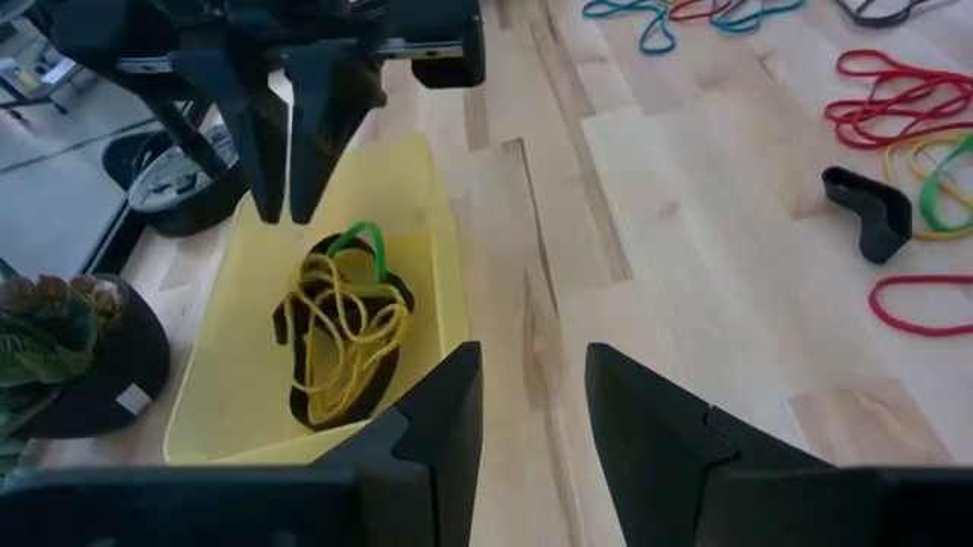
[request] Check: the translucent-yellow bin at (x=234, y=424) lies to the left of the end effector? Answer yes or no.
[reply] yes
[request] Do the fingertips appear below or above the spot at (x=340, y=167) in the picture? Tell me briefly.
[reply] In the picture, the fingertips are below the spot at (x=340, y=167).
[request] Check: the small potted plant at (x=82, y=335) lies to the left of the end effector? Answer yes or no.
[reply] yes
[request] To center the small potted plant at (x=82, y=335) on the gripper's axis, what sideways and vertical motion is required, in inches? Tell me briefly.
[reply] It's 8.9 inches left and 2.4 inches down.
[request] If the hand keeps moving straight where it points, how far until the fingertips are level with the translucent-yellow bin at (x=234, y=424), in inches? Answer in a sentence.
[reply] The forward distance from the fingertips along the gripper's pointing direction to the translucent-yellow bin at (x=234, y=424) is 3.9 inches.
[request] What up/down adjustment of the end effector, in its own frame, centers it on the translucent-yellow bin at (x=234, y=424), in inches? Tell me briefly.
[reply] Shift 3.5 inches down.
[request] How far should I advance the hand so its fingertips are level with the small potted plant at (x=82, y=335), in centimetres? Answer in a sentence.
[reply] Along the tool axis, the small potted plant at (x=82, y=335) sits beyond the tool tip by 13.3 centimetres.
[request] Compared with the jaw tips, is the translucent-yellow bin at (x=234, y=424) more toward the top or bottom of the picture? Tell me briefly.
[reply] The translucent-yellow bin at (x=234, y=424) is nearer the bottom of the picture than the jaw tips.
